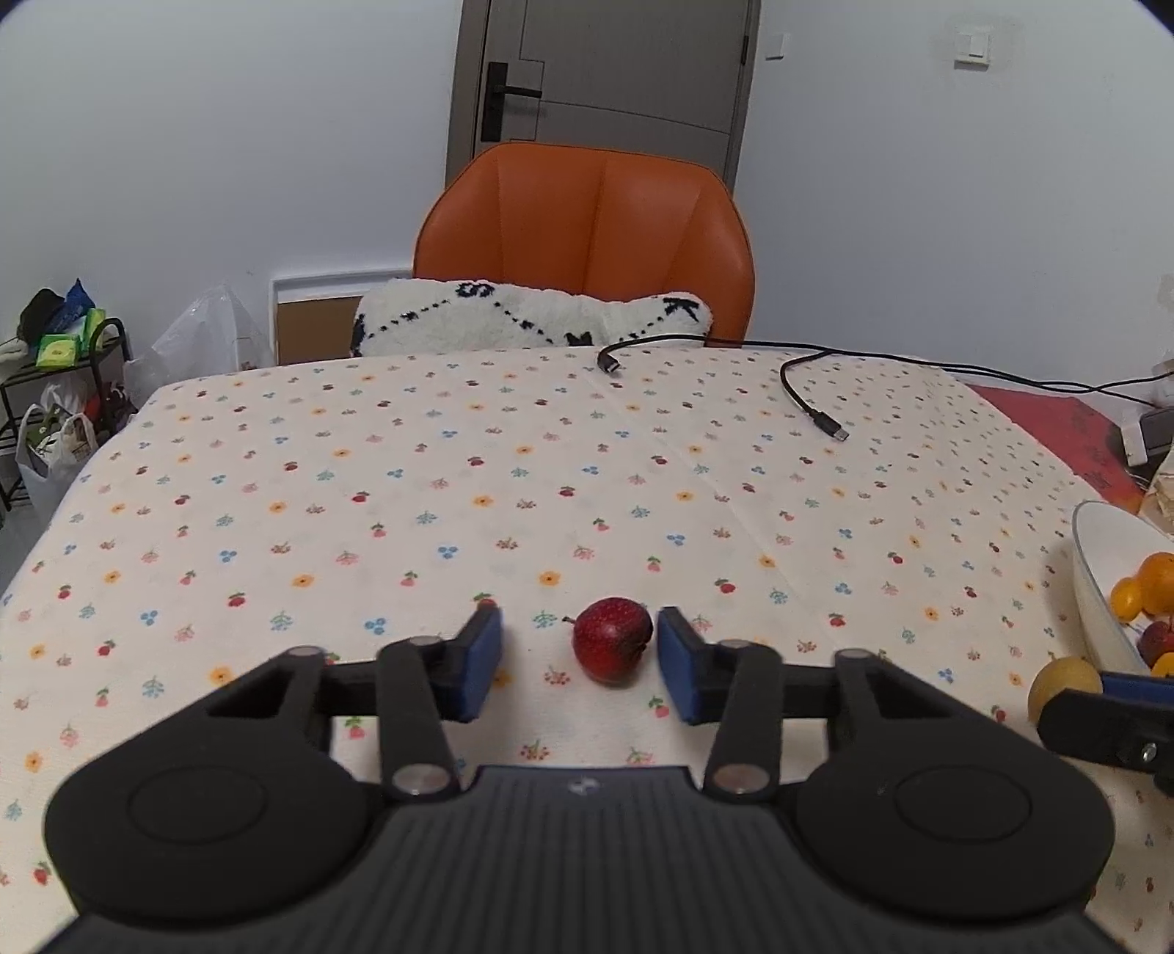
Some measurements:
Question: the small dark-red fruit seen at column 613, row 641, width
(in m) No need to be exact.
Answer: 0.02 m

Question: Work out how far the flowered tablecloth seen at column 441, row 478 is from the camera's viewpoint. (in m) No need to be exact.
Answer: 0.24 m

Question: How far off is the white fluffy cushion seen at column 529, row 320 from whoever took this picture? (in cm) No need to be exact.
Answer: 67 cm

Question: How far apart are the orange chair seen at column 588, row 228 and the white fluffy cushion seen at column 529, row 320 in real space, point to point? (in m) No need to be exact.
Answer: 0.20 m

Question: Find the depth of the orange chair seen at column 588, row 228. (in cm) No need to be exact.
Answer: 75 cm

